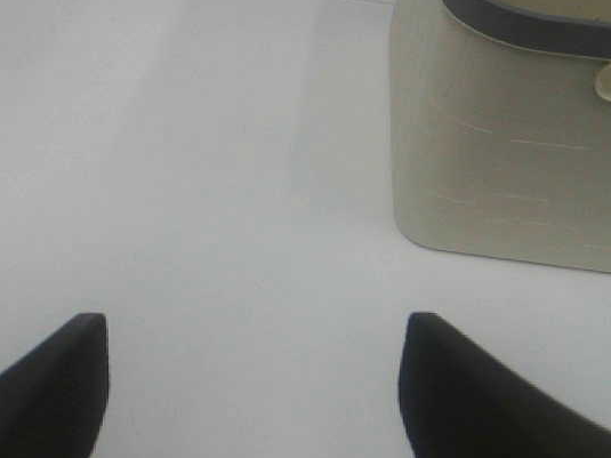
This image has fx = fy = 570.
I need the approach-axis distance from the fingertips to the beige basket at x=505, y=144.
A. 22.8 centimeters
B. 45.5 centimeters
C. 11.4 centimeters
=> A.
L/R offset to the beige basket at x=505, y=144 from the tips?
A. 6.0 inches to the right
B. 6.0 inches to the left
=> A.
